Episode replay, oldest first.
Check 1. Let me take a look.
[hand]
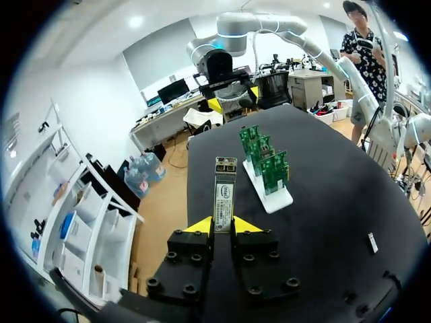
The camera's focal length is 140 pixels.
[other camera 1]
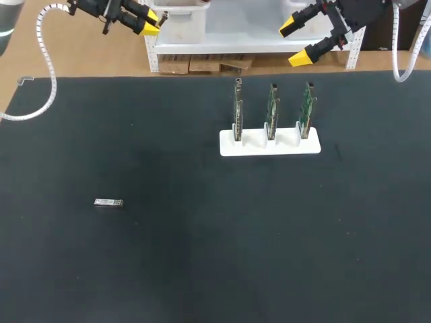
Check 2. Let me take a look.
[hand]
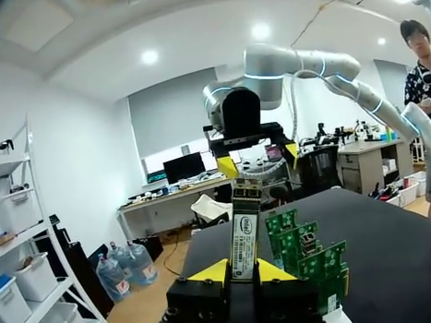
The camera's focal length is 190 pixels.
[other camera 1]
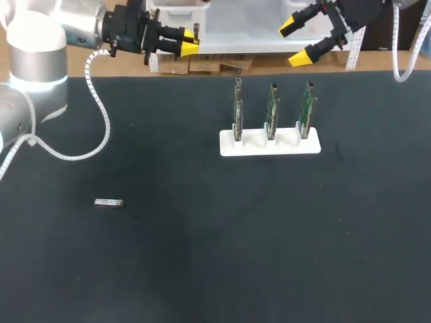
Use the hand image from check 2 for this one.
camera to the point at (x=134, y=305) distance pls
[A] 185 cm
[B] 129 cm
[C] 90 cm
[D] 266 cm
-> [B] 129 cm
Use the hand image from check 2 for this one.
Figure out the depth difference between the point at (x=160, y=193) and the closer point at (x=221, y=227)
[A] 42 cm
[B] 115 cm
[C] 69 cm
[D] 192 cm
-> [D] 192 cm
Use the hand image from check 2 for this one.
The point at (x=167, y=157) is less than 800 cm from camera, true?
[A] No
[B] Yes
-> [B] Yes
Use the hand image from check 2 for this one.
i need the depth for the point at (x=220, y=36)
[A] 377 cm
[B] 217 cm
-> [B] 217 cm
